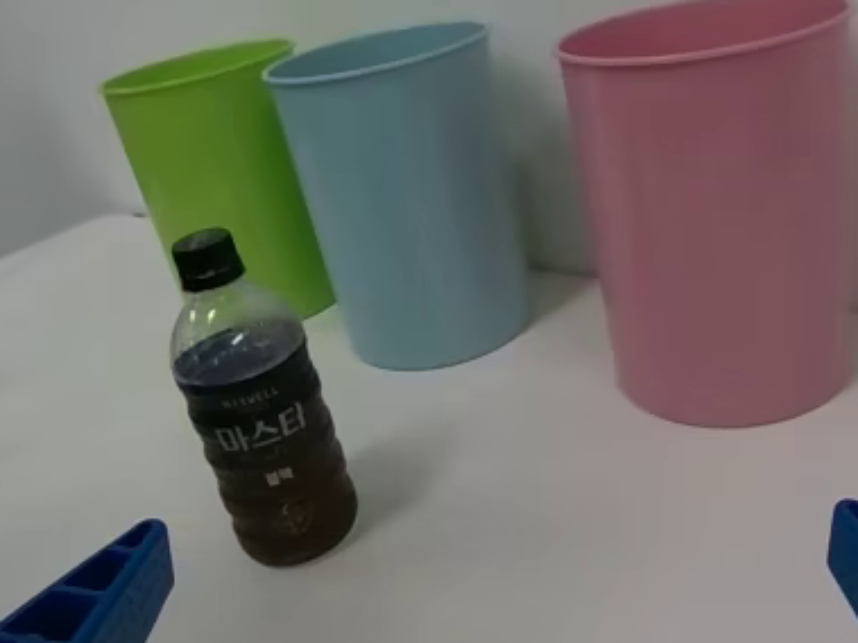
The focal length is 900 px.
Suppose two copies of the bottle seen at (250, 381) slid sideways at the same speed in opposite directions. Which way, left or right, is the one that exits the photo last going? Answer: right
If the camera panned left, would the pink bin seen at (714, 170)'s distance from the centre of the view grow? Answer: yes
